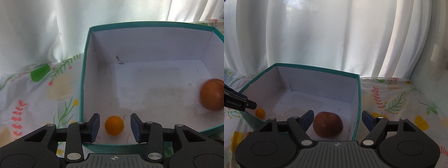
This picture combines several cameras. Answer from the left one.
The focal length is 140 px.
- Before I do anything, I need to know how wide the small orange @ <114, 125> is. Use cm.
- I'd put it at 3.2 centimeters.
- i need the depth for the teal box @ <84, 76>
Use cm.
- Around 18.0 centimeters.
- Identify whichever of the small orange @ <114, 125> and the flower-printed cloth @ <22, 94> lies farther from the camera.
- The flower-printed cloth is deeper.
